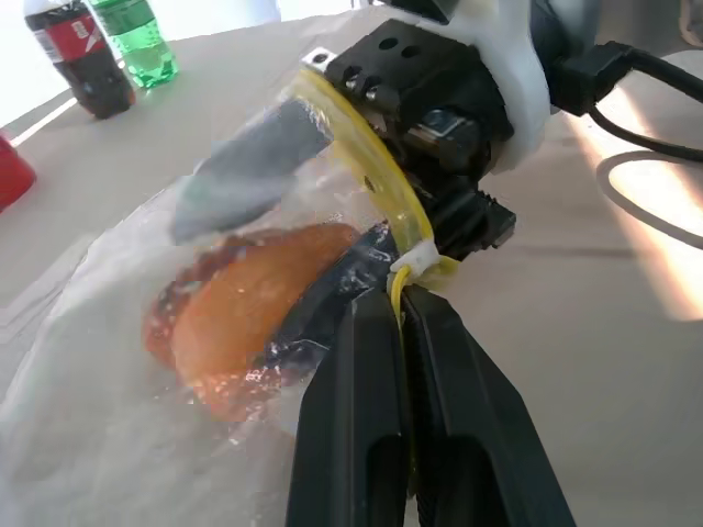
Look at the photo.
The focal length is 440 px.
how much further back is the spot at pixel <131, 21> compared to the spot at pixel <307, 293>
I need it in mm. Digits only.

354

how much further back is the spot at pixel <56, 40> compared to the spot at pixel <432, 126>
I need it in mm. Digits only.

315

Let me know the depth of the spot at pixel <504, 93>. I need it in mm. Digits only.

118

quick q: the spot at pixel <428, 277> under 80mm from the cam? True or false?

False.

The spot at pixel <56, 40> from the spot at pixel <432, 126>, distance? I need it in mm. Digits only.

486

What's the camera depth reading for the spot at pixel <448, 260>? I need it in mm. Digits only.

118

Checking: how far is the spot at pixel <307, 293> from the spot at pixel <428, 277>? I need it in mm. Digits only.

39

